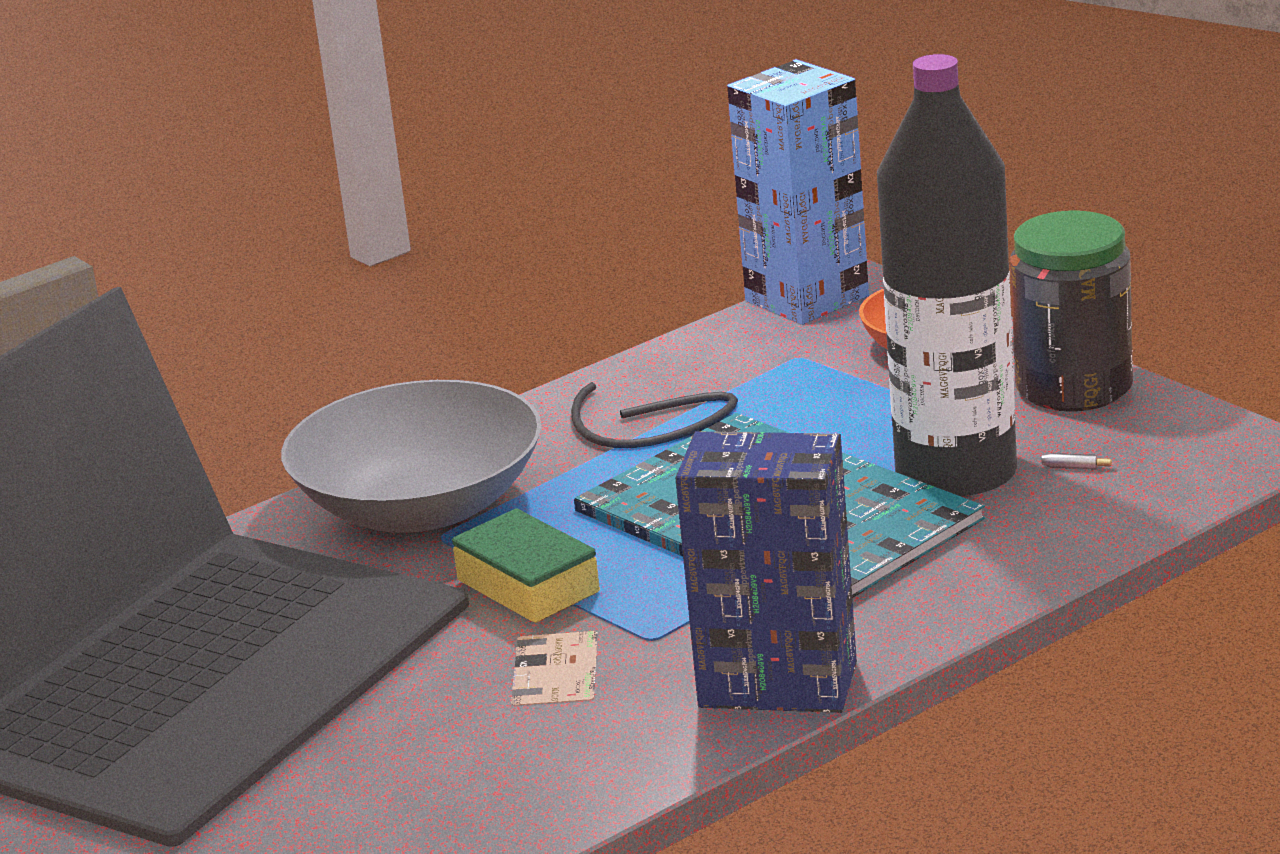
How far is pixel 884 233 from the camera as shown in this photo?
2075 mm

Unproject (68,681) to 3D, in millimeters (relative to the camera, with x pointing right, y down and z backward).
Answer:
(-380, 169, -1998)

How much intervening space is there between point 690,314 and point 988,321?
2208 millimetres

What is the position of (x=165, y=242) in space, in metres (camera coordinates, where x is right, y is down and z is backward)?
(-0.743, -0.289, -4.704)

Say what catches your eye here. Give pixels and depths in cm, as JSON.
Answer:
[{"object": "jar", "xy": [1071, 310], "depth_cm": 219.5}]

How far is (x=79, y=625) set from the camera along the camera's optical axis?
2046 mm

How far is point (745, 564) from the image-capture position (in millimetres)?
1862

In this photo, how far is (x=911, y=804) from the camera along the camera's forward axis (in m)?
3.138

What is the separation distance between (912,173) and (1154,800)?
1.253 m

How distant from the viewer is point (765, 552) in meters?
1.855

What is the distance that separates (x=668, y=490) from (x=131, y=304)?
2.476 metres

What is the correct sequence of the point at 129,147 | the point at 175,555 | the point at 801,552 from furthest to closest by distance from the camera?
the point at 129,147 → the point at 175,555 → the point at 801,552

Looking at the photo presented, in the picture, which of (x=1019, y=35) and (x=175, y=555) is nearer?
(x=175, y=555)

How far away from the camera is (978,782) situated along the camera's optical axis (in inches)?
124.51

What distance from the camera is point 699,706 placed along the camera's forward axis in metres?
1.918

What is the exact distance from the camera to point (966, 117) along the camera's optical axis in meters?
2.039

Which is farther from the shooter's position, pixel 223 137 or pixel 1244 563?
pixel 223 137

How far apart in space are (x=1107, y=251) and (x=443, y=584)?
54.4 cm
